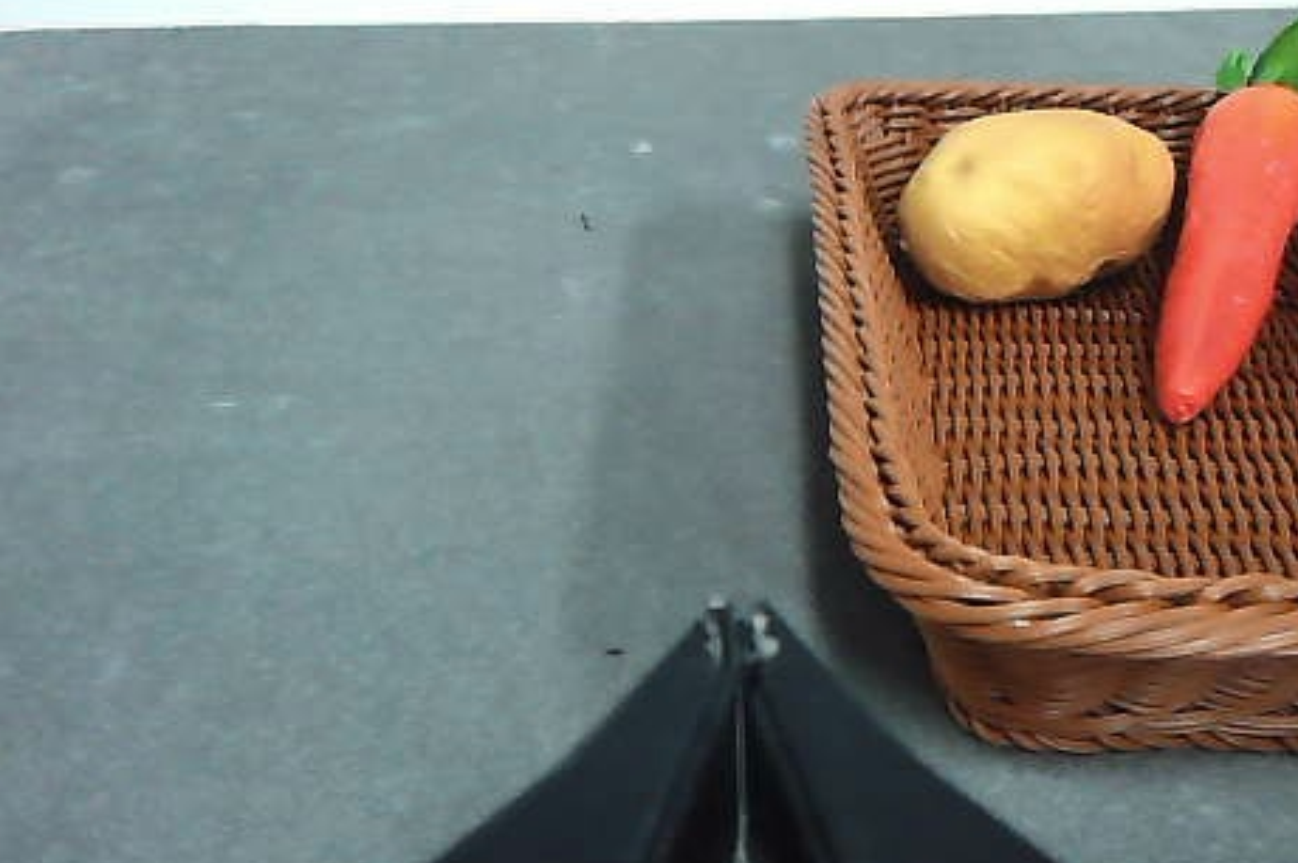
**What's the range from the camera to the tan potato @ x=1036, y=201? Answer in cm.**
40.3 centimeters

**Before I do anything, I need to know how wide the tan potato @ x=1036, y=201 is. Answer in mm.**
61 millimeters

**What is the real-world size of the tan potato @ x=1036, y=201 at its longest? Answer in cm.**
8.7 centimeters

